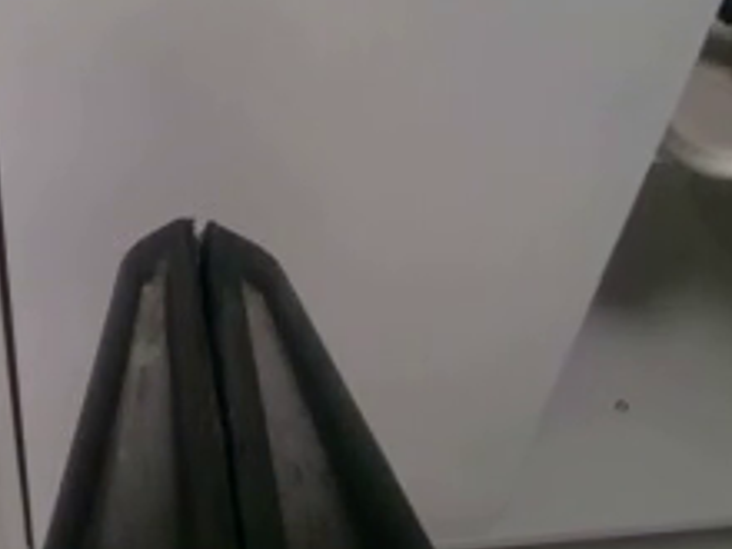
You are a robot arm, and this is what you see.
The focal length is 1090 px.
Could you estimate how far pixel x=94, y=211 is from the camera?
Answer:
The camera is 0.275 metres from pixel x=94, y=211.
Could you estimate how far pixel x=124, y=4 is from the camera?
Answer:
The camera is 0.238 metres from pixel x=124, y=4.
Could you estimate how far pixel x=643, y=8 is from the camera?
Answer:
The camera is 0.283 metres from pixel x=643, y=8.
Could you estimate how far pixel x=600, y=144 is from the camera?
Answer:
The camera is 0.311 metres from pixel x=600, y=144.
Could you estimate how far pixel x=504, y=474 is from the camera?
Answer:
The camera is 0.414 metres from pixel x=504, y=474.
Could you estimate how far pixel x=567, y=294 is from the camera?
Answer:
The camera is 0.350 metres from pixel x=567, y=294.
